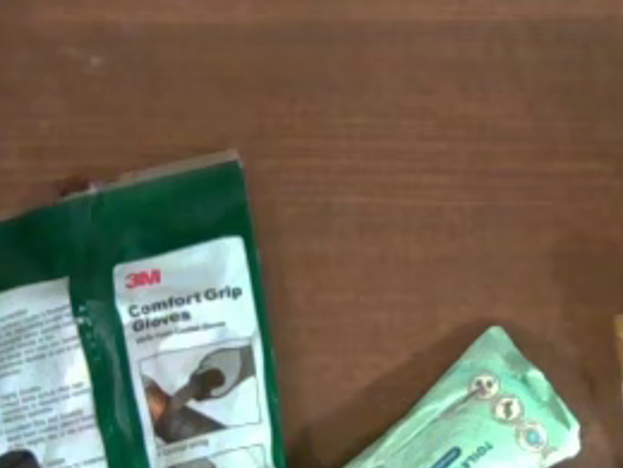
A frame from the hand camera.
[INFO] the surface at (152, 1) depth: 43.3 cm
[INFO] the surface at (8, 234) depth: 40.3 cm
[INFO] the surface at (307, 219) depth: 39.4 cm
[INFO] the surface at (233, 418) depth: 34.7 cm
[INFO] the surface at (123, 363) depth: 36.7 cm
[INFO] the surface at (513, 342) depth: 36.8 cm
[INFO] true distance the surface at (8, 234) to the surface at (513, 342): 25.0 cm
